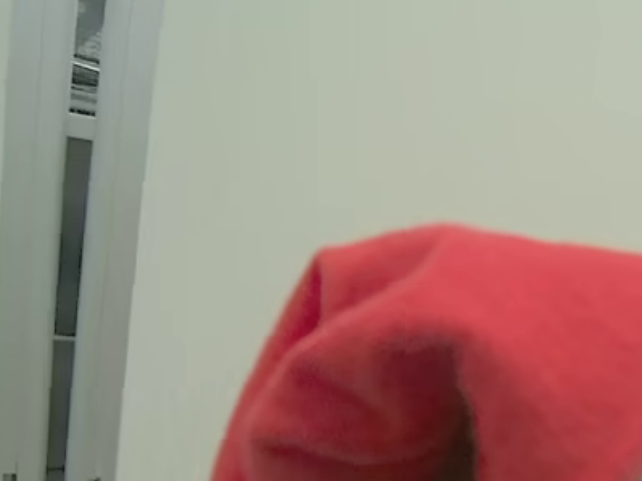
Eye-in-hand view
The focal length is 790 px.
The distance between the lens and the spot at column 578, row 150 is 67 centimeters.
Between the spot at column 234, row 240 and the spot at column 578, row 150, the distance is 30 centimeters.
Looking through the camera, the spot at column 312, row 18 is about 63 centimeters away.
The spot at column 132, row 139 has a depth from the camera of 62 centimeters.
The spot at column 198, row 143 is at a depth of 62 centimeters.
